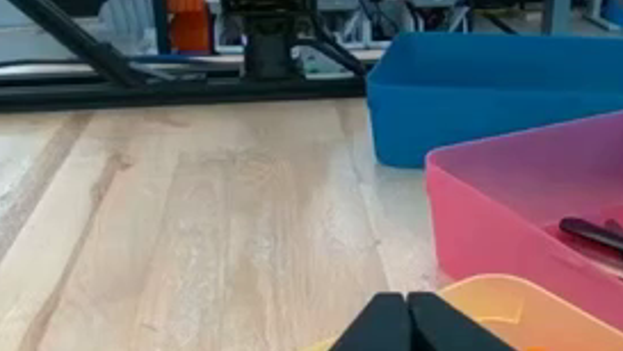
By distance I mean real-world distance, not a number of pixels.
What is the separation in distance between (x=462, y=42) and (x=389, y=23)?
1.757 meters

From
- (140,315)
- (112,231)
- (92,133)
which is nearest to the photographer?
(140,315)

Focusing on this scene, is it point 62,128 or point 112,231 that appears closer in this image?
point 112,231

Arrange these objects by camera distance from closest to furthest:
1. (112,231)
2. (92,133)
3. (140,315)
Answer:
(140,315), (112,231), (92,133)

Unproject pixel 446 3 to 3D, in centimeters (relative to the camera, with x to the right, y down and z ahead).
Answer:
(41.8, -53.2, 229.1)

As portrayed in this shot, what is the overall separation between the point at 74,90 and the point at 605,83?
0.509 m

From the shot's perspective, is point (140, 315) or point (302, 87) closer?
point (140, 315)

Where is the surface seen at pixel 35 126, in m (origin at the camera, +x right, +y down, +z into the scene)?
(-0.258, -0.045, 0.697)

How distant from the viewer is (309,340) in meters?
0.380

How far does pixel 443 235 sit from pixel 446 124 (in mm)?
151

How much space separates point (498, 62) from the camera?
69.3cm

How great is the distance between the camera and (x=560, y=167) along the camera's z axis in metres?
0.473

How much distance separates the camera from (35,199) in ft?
1.796

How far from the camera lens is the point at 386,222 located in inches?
19.74

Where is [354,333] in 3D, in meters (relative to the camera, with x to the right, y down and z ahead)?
(0.005, 0.019, 0.088)

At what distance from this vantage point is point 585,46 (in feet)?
2.197

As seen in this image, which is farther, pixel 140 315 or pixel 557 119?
pixel 557 119

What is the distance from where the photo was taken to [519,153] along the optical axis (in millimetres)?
456

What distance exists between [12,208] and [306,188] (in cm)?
21.3

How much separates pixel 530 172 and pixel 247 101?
1.160 ft

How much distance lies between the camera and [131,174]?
0.588 metres

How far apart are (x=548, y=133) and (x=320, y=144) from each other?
224 mm

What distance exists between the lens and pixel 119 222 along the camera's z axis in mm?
512
